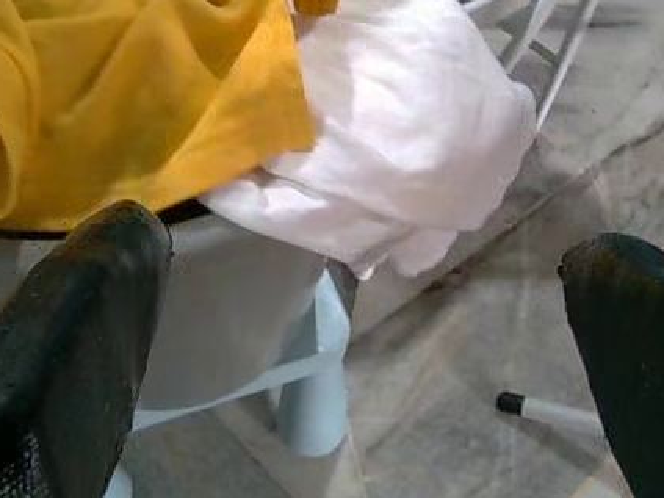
| pixel of the white cloth | [403, 115] |
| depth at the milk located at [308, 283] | Can't see any milk |
| the spot at [497, 418] distance from lens | 84cm |
| the spot at [209, 111] depth value | 22cm |
